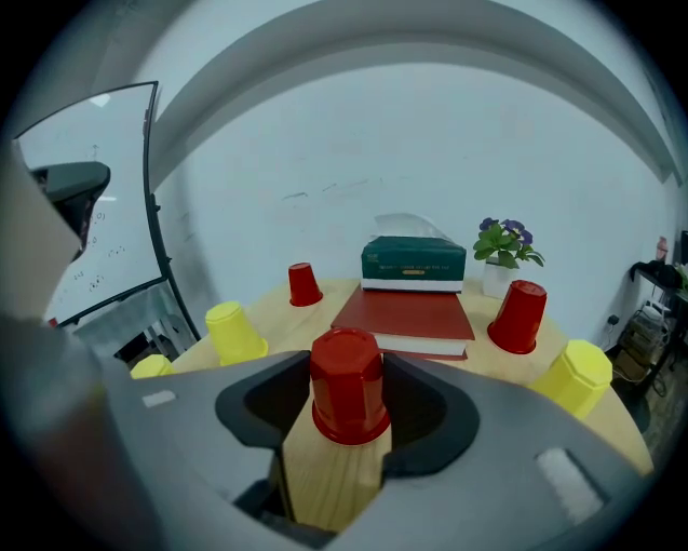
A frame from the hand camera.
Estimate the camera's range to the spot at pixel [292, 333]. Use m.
Approximately 0.246 m.
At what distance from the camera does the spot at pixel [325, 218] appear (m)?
Around 0.423 m.
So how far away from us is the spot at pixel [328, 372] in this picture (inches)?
That's 3.0 in.
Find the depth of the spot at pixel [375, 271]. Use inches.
Around 9.8 in.
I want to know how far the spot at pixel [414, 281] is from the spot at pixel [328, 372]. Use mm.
Around 201 mm, point to point.
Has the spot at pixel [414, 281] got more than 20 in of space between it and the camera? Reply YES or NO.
NO.
